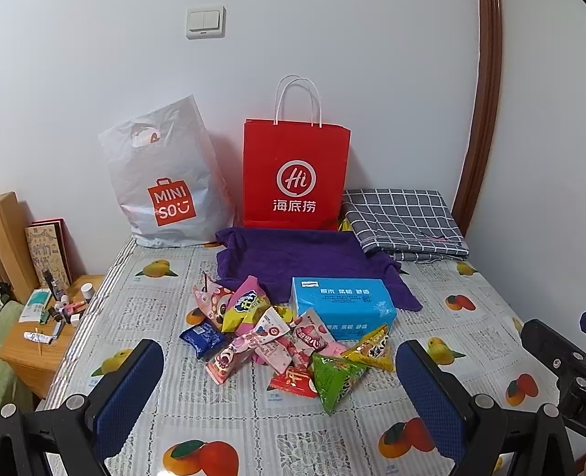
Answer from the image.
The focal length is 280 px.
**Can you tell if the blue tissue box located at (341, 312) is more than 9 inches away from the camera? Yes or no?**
yes

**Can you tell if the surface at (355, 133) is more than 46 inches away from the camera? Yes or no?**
no

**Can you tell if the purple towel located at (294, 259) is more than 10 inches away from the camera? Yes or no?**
yes

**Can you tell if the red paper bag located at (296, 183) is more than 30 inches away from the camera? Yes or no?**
no

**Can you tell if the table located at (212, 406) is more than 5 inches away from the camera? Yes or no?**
yes

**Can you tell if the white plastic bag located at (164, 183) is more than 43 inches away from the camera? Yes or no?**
no

